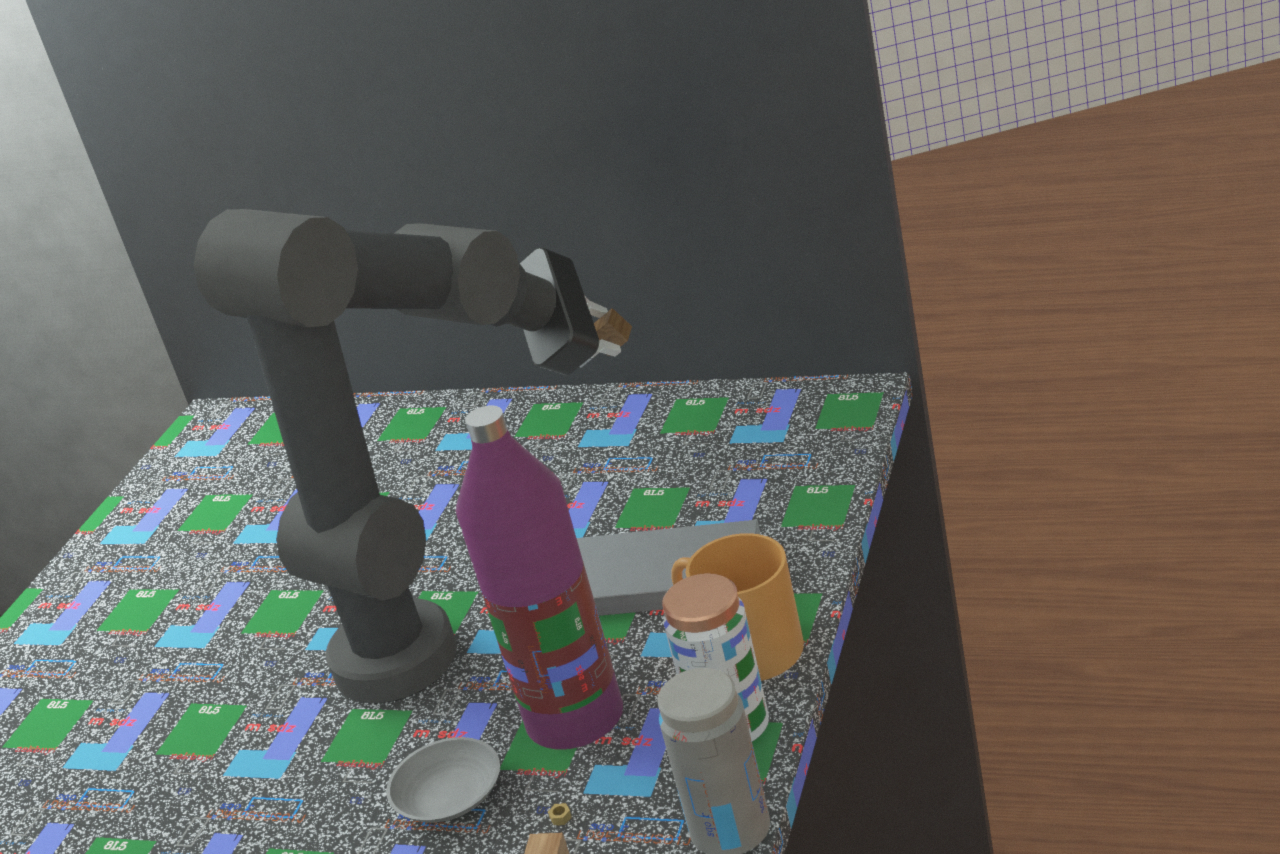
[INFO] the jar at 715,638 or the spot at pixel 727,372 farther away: The spot at pixel 727,372.
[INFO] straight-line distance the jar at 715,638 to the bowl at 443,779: 28 cm.
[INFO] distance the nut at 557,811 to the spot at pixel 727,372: 68 cm.
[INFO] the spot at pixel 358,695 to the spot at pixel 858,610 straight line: 72 cm.
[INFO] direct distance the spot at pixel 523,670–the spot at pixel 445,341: 68 cm.
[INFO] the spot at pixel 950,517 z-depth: 313 cm.
